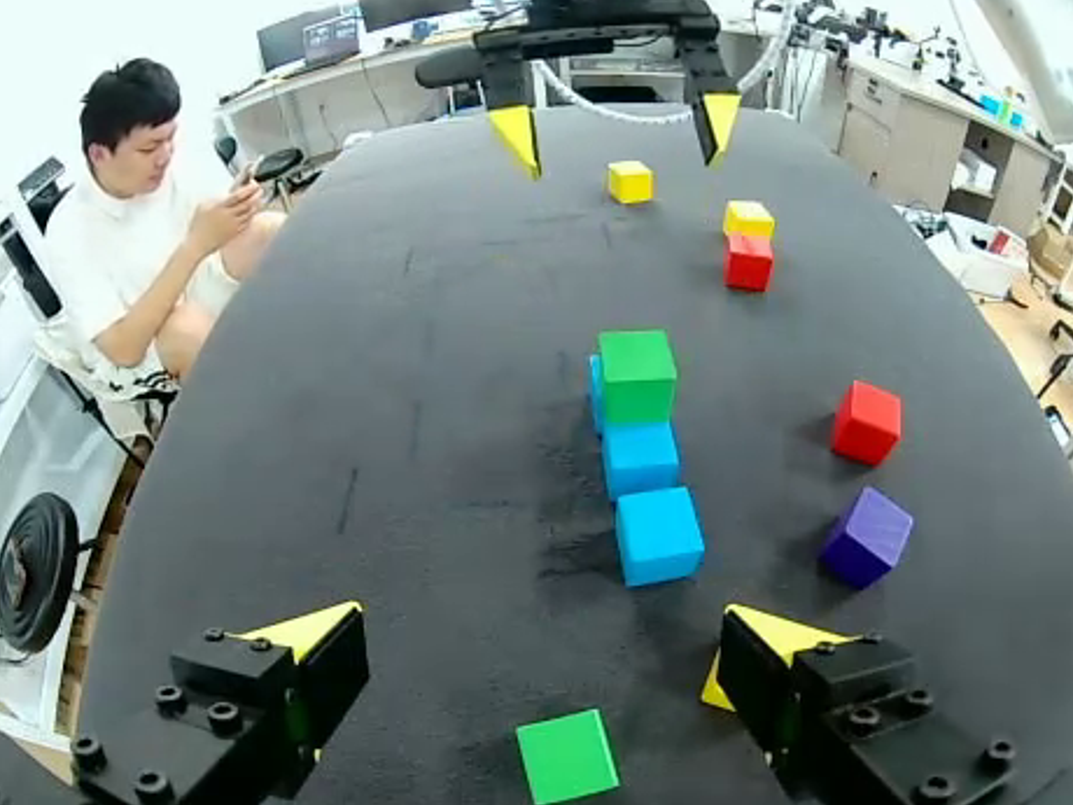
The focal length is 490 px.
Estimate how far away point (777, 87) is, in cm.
188.5
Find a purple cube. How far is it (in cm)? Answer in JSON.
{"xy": [868, 540], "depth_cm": 17.5}
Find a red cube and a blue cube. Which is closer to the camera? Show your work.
Red cube: at (868, 423), depth ≈ 21.1 cm
Blue cube: at (661, 540), depth ≈ 18.9 cm
Compare the depths: 18.9 < 21.1
Answer: blue cube
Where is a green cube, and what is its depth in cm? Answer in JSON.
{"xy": [567, 750], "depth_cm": 14.5}
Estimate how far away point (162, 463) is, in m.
0.275
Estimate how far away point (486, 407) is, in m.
0.276
